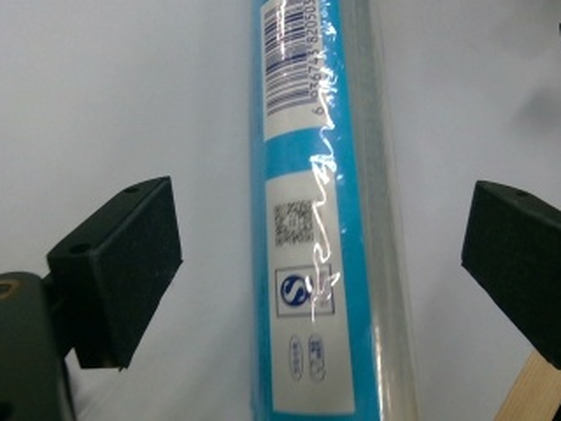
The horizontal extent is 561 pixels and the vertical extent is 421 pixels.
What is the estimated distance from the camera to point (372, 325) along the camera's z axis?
115mm

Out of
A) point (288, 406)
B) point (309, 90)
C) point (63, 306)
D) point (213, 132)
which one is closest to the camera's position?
point (63, 306)

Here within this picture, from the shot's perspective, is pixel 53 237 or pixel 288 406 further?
pixel 53 237

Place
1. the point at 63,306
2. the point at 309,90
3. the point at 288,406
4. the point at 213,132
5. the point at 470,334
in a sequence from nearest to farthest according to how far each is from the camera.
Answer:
1. the point at 63,306
2. the point at 288,406
3. the point at 309,90
4. the point at 470,334
5. the point at 213,132

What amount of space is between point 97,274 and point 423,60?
0.651ft

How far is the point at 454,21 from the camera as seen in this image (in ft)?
0.70

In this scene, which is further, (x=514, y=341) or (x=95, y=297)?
(x=514, y=341)

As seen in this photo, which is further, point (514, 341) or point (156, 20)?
point (156, 20)

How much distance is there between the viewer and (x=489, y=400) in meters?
0.16

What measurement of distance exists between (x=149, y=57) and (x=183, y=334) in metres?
0.14

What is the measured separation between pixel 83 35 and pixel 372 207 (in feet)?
0.60

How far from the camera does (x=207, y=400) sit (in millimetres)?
164

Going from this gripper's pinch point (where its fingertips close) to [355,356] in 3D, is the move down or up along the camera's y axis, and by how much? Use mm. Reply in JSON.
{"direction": "down", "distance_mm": 48}

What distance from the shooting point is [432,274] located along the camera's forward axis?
0.17 meters

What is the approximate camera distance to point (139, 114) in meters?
0.20

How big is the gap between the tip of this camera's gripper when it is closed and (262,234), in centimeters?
3.4

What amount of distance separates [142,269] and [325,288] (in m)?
0.06

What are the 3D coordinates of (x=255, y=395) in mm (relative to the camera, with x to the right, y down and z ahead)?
(-9, 63, 129)

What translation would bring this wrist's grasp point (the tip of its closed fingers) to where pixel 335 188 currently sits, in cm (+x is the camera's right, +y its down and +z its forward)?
(0.9, -0.3, 2.0)

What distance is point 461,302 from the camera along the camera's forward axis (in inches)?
6.75

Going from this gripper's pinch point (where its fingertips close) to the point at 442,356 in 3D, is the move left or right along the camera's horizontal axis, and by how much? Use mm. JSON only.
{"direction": "right", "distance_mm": 63}

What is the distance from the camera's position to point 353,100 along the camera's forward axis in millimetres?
137

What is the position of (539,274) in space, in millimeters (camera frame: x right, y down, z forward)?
(53, 13, 76)

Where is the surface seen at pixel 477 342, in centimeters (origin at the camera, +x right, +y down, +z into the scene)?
(8.9, 6.0, 16.7)

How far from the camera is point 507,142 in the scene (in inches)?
7.58

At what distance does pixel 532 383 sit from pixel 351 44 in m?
0.17

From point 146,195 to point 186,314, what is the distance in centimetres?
9.6
